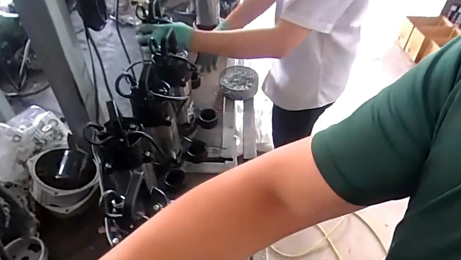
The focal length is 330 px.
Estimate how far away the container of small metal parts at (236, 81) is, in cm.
114.3
